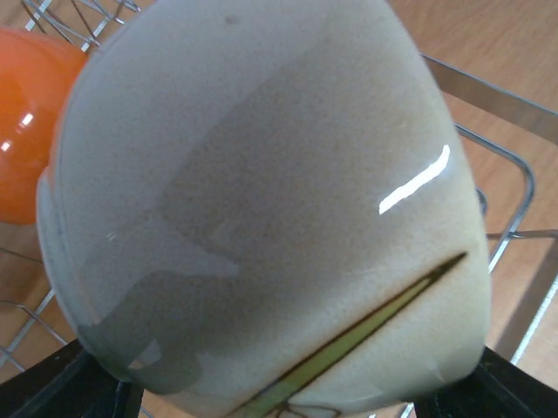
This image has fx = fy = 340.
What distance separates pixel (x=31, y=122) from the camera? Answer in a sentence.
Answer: Pixel (x=31, y=122) sits about 0.168 metres away.
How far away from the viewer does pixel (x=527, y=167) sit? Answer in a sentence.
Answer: I'd say 0.223 metres.
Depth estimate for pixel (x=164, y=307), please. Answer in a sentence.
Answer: It's about 0.056 metres away.
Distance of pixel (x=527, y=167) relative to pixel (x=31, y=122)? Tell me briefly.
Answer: About 0.293 metres.
